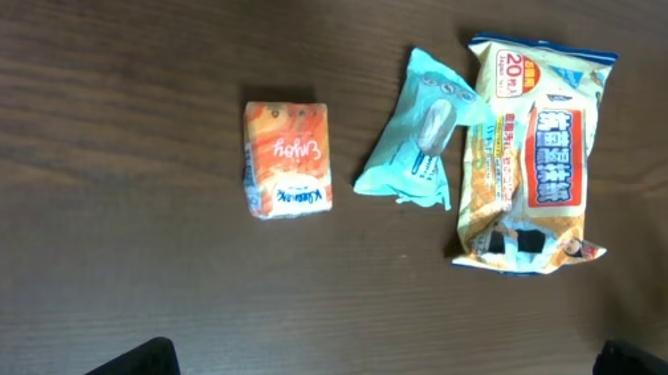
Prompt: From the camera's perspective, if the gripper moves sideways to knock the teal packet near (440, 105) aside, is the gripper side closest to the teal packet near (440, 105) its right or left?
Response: right

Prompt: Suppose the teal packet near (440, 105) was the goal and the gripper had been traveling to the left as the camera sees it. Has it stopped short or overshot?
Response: overshot

